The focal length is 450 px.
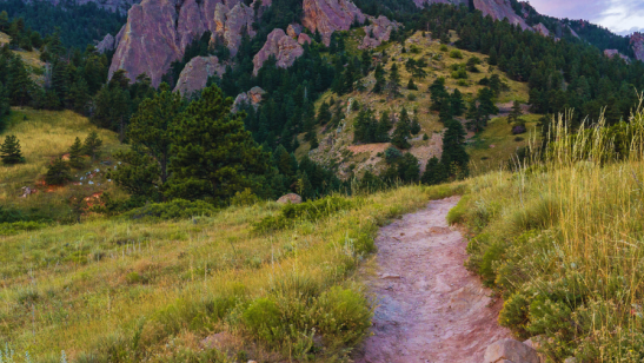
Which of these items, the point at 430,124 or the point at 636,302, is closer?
the point at 636,302

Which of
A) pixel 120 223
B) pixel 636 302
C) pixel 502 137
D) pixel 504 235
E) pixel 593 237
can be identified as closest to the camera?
pixel 636 302

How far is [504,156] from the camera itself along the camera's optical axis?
200 ft

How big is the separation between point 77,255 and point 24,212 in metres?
30.2

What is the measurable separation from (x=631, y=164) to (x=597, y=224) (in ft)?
8.14

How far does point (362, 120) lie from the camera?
77.2 m

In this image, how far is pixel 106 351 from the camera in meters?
5.25

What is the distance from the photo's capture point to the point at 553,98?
7332 centimetres

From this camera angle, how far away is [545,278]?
4.95m

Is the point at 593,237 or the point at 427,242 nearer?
the point at 593,237

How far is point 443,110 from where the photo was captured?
76056 millimetres

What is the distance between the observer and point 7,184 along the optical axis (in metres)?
43.9

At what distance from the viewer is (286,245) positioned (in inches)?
406

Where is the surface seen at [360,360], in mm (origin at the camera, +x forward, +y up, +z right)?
(5297, -1975, 428)

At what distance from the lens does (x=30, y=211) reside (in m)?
40.5

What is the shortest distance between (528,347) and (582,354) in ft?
2.71

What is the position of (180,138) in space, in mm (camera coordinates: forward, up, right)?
(29227, 2926, -9315)

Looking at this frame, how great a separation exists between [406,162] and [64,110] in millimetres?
51176

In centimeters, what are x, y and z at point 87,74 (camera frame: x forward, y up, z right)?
(7156, 1767, -3850)

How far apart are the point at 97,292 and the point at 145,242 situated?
7455mm

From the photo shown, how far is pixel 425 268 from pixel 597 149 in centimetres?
357

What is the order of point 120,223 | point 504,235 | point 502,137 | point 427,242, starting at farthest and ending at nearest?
point 502,137 > point 120,223 > point 427,242 > point 504,235

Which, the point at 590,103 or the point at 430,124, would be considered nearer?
the point at 590,103
